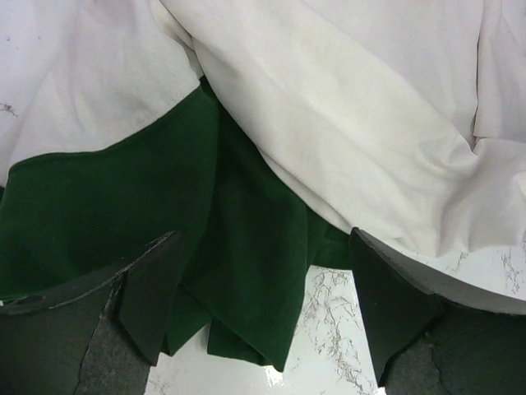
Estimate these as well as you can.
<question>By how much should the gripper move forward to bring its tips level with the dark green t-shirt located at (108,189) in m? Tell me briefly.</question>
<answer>0.038 m in the pointing direction.</answer>
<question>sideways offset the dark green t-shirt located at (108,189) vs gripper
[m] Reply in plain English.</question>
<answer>Roughly 0.088 m to the left for the dark green t-shirt located at (108,189).</answer>
